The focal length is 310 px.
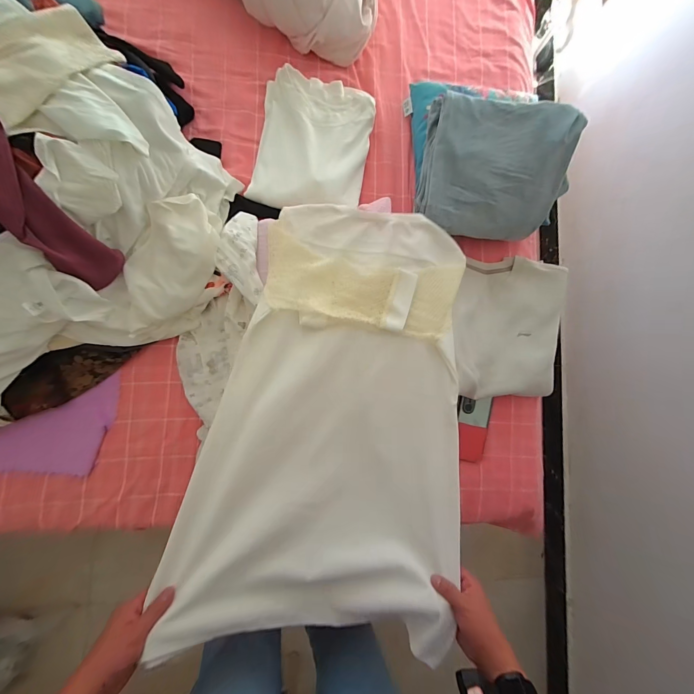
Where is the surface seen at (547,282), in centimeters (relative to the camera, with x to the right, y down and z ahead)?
(48.1, -15.4, 73.8)

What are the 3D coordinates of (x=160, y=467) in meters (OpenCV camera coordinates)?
(-0.400, 0.260, 0.660)

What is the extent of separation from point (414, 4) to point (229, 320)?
990 mm

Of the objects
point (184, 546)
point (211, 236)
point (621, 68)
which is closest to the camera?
point (184, 546)

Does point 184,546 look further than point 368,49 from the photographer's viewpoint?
No

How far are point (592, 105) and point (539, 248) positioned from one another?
58.4 cm

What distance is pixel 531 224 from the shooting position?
0.689 m

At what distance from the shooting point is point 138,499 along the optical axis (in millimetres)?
651

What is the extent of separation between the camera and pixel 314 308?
1.946ft

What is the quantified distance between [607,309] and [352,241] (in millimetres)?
996

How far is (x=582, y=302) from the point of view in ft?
3.784

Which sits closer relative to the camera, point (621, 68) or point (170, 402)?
point (170, 402)

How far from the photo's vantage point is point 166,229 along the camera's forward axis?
591mm

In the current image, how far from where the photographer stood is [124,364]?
0.665m

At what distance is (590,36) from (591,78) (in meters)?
0.157

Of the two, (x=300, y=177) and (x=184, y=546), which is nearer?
(x=184, y=546)

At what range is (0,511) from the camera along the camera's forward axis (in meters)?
0.611

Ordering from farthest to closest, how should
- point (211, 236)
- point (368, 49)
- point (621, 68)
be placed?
point (621, 68), point (368, 49), point (211, 236)

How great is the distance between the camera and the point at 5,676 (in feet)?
3.360

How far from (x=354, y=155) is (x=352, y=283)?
13.20 inches

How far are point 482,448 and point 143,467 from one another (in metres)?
0.762

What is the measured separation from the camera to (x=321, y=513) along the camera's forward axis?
0.546 m

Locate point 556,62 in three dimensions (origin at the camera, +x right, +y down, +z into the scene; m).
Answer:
(0.946, -1.282, 1.386)
